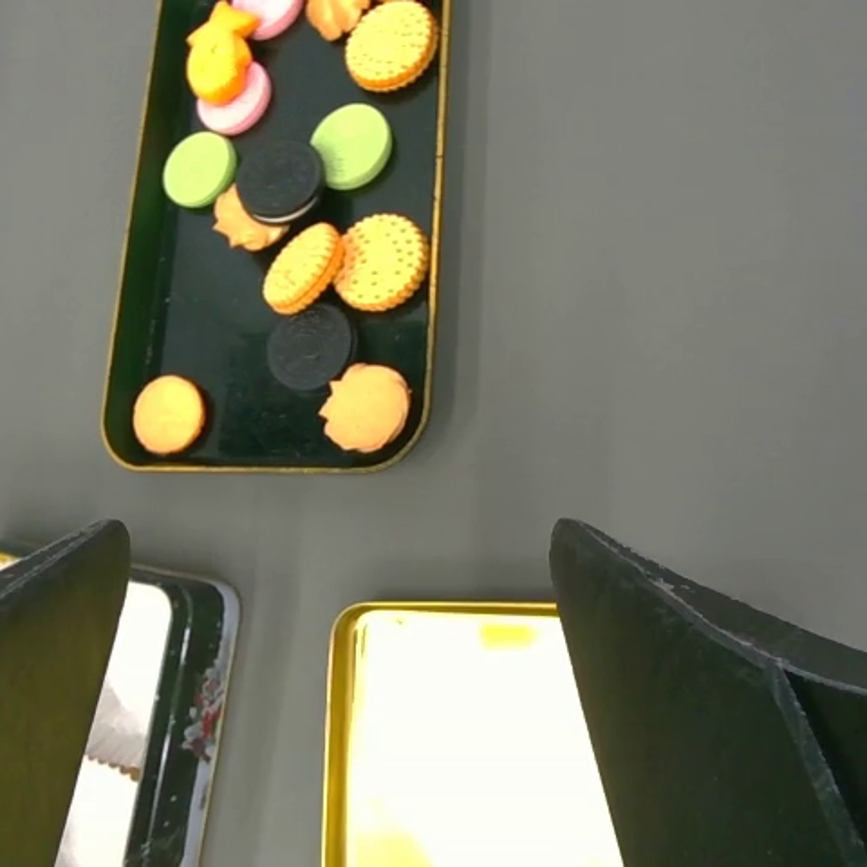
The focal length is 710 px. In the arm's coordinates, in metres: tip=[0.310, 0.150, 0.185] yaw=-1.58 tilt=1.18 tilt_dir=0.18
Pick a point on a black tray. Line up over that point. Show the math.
Black tray: at (167, 298)
Where the gripper would land: (502, 585)
Gap right in the picture ≈ -0.179 m
Gap up in the picture ≈ 0.161 m
Picture right, in the arm's axes = (cos(yaw), sin(yaw)) = (cos(-1.58), sin(-1.58)) = (-0.009, -1.000)
Picture up, in the arm's axes = (-sin(yaw), cos(yaw)) = (1.000, -0.009)
Move = gap right × picture right + gap up × picture up = -0.179 × (-0.009, -1.000) + 0.161 × (1.000, -0.009) = (0.163, 0.178) m
Target = tip + move = (0.310, 0.150) + (0.163, 0.178) = (0.473, 0.328) m
Distance to move = √(0.163² + 0.178²) = 0.241 m
Lined up to begin with (within 0.02 m)? 0.241 ≥ 0.02, so no
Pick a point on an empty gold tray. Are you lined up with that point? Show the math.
Empty gold tray: at (474, 741)
Where the gripper would land: (502, 585)
Gap right in the picture ≈ -0.015 m
Gap up in the picture ≈ -0.063 m
Picture right, in the arm's axes = (cos(yaw), sin(yaw)) = (cos(-1.58), sin(-1.58)) = (-0.009, -1.000)
Picture up, in the arm's axes = (-sin(yaw), cos(yaw)) = (1.000, -0.009)
Move = gap right × picture right + gap up × picture up = -0.015 × (-0.009, -1.000) + (-0.063) × (1.000, -0.009) = (-0.063, 0.016) m
Target = tip + move = (0.310, 0.150) + (-0.063, 0.016) = (0.247, 0.166) m
Distance to move = √((-0.063)² + 0.016²) = 0.065 m
Lined up (within 0.02 m)? 0.065 ≥ 0.02, so no
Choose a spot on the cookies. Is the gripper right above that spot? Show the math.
Cookies: at (380, 262)
Where the gripper would land: (502, 585)
Gap right in the picture ≈ -0.046 m
Gap up in the picture ≈ 0.150 m
Picture right, in the arm's axes = (cos(yaw), sin(yaw)) = (cos(-1.58), sin(-1.58)) = (-0.009, -1.000)
Picture up, in the arm's axes = (-sin(yaw), cos(yaw)) = (1.000, -0.009)
Move = gap right × picture right + gap up × picture up = -0.046 × (-0.009, -1.000) + 0.150 × (1.000, -0.009) = (0.150, 0.045) m
Target = tip + move = (0.310, 0.150) + (0.150, 0.045) = (0.460, 0.195) m
Distance to move = √(0.150² + 0.045²) = 0.157 m
Lined up (within 0.02 m)? 0.157 ≥ 0.02, so no
